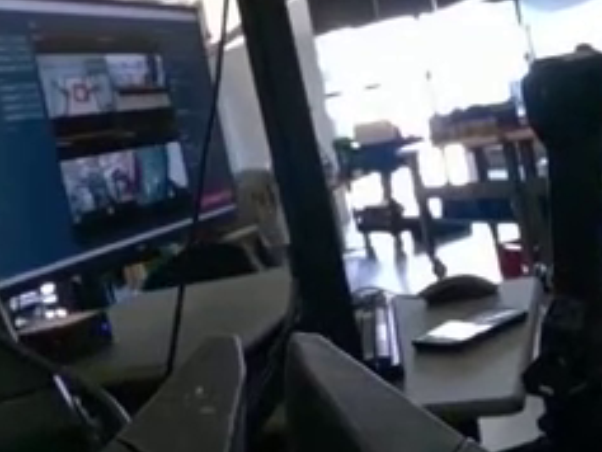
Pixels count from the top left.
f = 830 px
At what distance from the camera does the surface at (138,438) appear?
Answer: 7 cm.
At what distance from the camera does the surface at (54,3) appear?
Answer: 120 cm.
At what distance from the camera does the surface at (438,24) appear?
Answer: 574 cm.
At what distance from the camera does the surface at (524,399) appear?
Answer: 89 cm.
